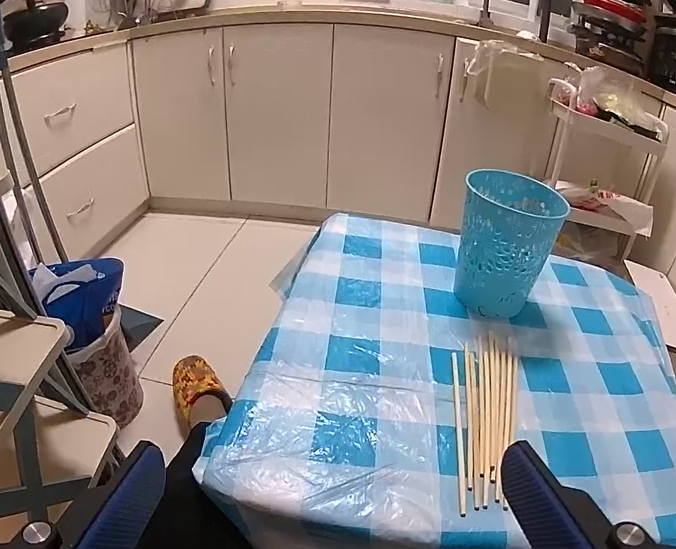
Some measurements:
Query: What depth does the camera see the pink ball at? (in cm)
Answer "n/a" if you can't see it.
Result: n/a
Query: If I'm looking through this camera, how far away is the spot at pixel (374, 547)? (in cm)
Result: 29.0cm.
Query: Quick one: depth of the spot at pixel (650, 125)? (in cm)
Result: 89.1cm.
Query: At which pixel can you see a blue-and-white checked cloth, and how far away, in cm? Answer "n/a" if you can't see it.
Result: (401, 362), 43.7cm
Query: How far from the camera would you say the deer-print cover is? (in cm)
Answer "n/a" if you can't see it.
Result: n/a
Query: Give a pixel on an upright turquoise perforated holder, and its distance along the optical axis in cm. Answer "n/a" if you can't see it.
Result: (510, 244), 44.1cm
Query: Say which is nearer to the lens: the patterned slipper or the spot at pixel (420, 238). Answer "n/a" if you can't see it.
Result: The spot at pixel (420, 238).
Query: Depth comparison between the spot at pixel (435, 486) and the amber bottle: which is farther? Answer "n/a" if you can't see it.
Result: n/a
